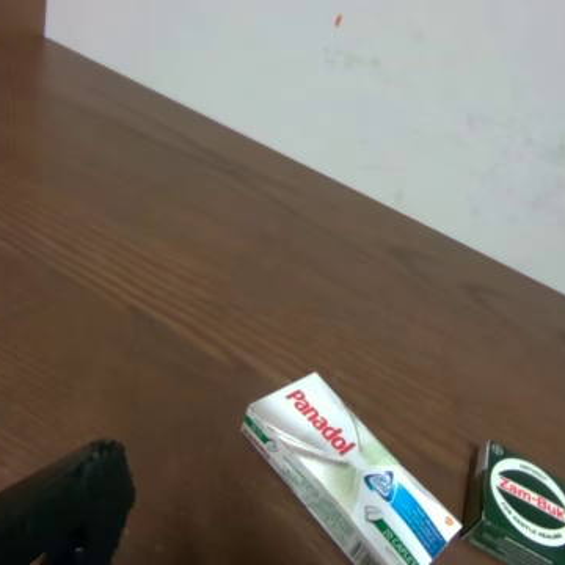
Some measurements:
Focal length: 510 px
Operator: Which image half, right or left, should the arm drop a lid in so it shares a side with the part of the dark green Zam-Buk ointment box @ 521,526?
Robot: right
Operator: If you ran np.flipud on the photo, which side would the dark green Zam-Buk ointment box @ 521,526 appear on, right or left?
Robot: right
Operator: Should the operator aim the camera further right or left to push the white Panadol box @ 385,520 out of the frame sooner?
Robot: left
